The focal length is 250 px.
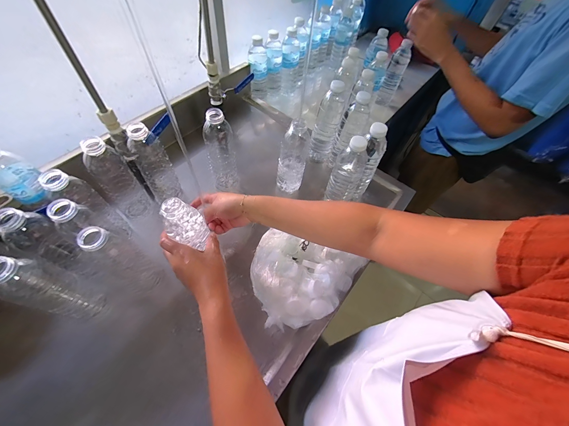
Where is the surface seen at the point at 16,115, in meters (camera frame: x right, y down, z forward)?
(-0.538, -0.196, 0.501)

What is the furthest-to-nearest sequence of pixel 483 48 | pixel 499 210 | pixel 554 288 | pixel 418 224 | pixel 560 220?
pixel 499 210, pixel 483 48, pixel 418 224, pixel 560 220, pixel 554 288

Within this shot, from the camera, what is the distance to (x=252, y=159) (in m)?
0.99

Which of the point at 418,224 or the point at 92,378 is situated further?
the point at 92,378

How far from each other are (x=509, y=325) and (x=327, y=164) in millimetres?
546

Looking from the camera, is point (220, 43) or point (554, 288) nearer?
point (554, 288)

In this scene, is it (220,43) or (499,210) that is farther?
(499,210)

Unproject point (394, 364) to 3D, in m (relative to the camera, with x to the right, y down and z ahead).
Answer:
(0.111, 0.153, 0.252)

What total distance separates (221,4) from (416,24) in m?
0.51

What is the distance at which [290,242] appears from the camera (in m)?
0.51

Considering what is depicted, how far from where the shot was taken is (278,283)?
422 mm

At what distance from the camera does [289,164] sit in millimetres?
587

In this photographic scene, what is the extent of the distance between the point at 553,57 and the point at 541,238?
54.5 centimetres

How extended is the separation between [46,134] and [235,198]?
470mm

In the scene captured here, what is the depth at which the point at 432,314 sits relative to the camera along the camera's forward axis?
28.5 cm

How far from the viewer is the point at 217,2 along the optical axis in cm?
62.8

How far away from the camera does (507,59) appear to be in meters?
0.61

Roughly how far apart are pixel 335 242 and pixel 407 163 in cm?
64.5

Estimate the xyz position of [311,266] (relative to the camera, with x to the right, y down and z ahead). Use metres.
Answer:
(0.054, 0.105, 0.489)

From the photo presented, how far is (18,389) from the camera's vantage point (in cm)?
39.0

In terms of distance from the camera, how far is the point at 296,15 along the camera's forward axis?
81.5cm

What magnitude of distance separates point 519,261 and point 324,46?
3.216ft

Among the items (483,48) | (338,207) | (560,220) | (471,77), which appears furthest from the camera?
(483,48)
